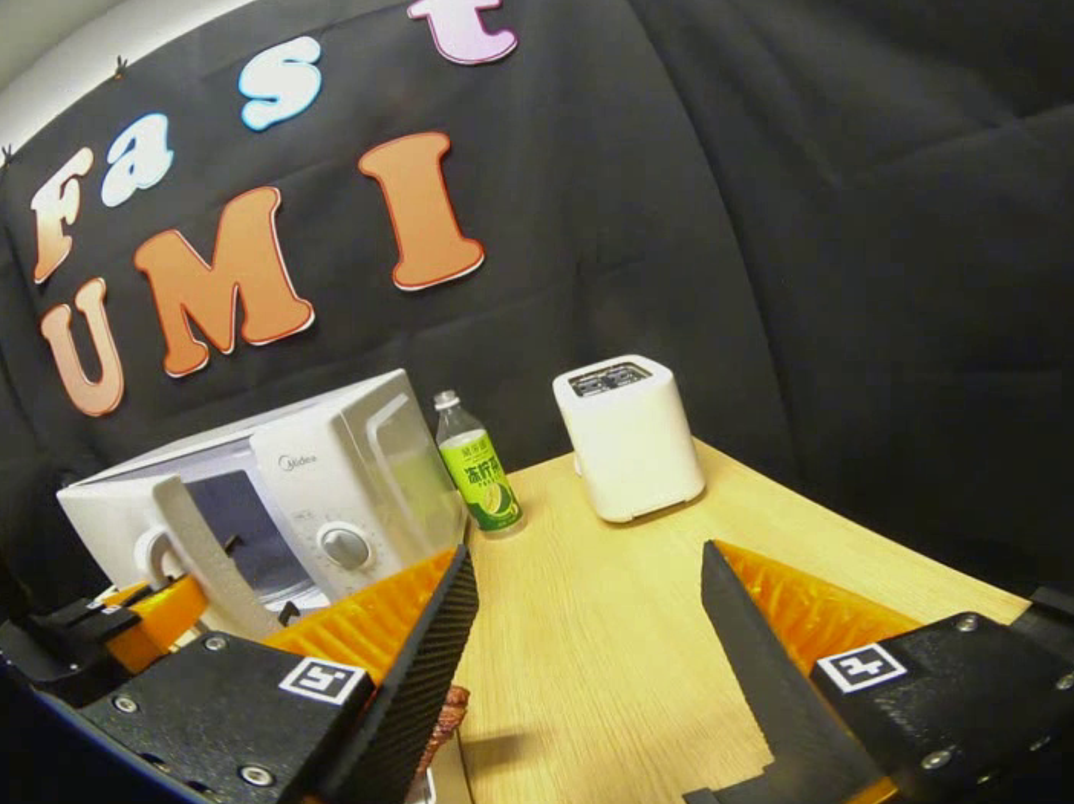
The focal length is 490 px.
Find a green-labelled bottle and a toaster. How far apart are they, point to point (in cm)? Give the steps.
Green-labelled bottle: pixel (482, 468), depth ≈ 55.2 cm
Toaster: pixel (631, 434), depth ≈ 48.1 cm
Offset in the image plane ≈ 17.9 cm
Depth offset = 55.2 - 48.1 = 7.1 cm
Straight-line distance = √(offset in the image plane² + depth offset²) = √(17.9² + 7.1²) = 19.3 cm
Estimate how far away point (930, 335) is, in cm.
56.6
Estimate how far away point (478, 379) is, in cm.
81.7
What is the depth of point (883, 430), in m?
0.675
